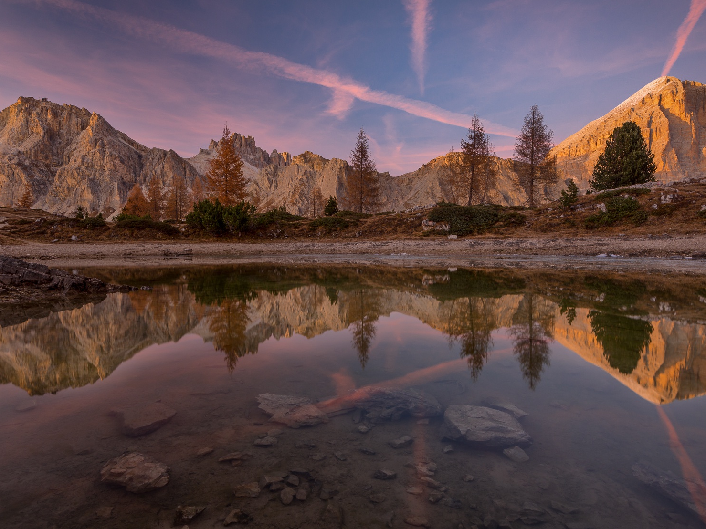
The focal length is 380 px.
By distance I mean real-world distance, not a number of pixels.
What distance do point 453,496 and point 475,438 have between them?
0.84 m

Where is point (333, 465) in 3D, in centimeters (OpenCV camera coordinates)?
(-17, 170, 319)

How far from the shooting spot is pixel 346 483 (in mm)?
2958

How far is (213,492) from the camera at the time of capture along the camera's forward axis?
2.80 m

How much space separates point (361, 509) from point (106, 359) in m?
5.12

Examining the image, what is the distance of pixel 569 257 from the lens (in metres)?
25.0

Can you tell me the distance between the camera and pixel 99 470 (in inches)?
119

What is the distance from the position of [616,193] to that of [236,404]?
40789mm

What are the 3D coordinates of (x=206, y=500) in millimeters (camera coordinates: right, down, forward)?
(-1073, 1713, 2699)

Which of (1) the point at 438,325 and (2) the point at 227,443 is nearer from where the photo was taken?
(2) the point at 227,443

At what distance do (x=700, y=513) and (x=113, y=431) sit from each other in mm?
4784

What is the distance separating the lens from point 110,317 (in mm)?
8654

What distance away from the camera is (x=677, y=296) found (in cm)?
1076

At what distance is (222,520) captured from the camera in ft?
8.20

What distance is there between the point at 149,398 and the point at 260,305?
598 cm

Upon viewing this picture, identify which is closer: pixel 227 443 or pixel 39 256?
pixel 227 443

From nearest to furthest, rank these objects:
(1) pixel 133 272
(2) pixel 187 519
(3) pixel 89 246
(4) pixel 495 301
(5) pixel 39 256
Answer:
(2) pixel 187 519
(4) pixel 495 301
(1) pixel 133 272
(5) pixel 39 256
(3) pixel 89 246

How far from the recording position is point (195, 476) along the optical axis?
2.98 m

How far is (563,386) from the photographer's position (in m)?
4.77

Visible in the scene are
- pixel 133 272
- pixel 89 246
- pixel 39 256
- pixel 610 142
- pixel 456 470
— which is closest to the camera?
pixel 456 470

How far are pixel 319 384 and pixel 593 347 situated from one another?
4502mm

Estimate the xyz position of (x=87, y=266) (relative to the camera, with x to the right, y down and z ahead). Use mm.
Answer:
(-16775, 138, 22885)

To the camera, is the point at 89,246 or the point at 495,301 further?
the point at 89,246
